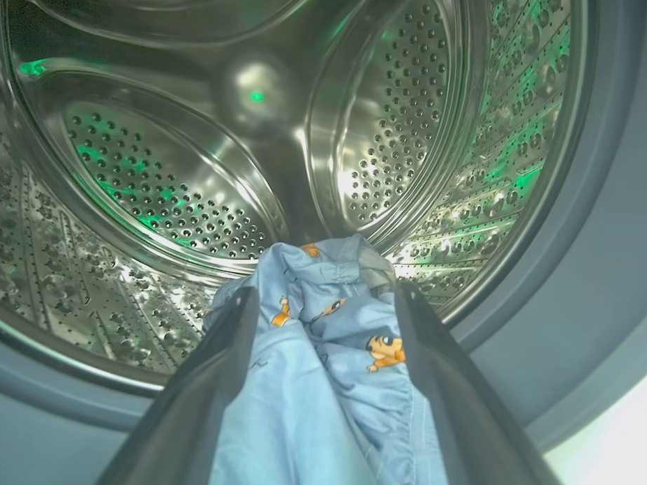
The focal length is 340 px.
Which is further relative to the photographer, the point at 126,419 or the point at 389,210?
the point at 389,210

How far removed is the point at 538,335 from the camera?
14.7cm

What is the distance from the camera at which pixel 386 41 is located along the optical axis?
1.198 ft

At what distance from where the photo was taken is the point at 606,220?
124mm

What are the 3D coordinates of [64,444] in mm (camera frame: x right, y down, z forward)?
(-117, 91, 155)

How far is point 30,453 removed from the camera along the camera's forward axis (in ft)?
0.47

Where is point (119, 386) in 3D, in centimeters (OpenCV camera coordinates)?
(-11.1, 7.8, 18.9)

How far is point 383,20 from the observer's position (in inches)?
13.94

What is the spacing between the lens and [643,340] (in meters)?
0.11

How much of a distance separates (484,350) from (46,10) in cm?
44.7

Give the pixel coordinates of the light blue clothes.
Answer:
[316, 408]

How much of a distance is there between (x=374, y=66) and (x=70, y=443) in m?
0.40

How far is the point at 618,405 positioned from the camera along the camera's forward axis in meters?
0.13

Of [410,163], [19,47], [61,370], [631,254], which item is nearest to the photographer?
[631,254]

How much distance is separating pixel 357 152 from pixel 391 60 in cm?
10.8

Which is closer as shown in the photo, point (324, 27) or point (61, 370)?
point (61, 370)

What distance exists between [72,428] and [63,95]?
32.9cm

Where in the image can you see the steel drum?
(169, 178)

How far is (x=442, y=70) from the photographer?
15.15 inches
